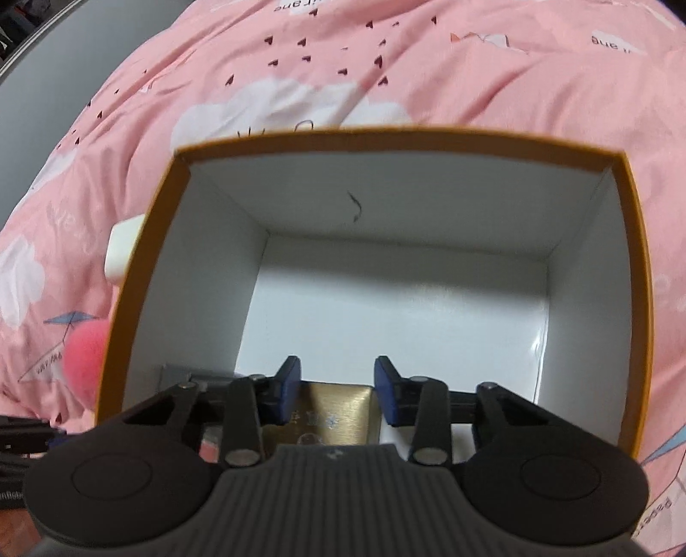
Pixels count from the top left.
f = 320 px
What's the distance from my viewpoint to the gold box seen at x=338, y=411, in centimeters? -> Approximately 14.6cm.
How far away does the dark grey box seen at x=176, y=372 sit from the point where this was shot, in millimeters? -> It's 160mm away.
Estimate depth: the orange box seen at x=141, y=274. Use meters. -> Roughly 0.142m.
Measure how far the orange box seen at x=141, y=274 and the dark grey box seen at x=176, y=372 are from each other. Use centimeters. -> About 5.8cm apart.
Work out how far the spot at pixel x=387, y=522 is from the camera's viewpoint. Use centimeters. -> It's roughly 3.7cm from the lens.
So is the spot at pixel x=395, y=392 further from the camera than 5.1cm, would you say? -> Yes
